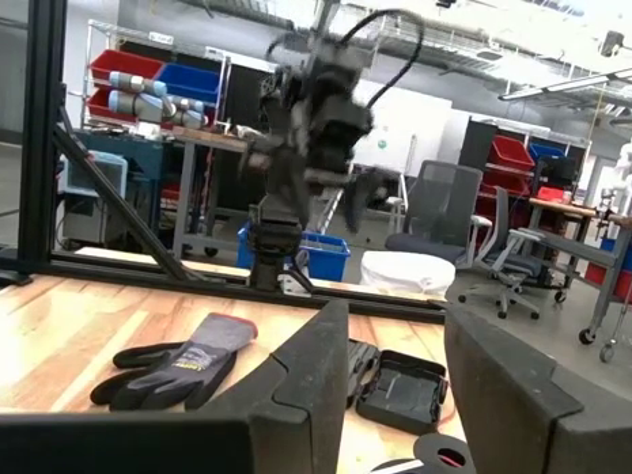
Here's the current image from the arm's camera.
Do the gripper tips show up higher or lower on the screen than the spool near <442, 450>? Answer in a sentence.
The gripper tips are higher in the 2D image.

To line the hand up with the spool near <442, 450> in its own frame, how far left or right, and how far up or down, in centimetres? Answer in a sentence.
To line the gripper up with the spool near <442, 450> in its own frame, it should move 6.4 centimetres to the right and 25.4 centimetres down.

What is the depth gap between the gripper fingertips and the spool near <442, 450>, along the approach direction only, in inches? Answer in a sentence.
For the fingertips to be even with the spool near <442, 450>, the arm must advance 8.3 inches.

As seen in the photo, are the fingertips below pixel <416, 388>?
No.

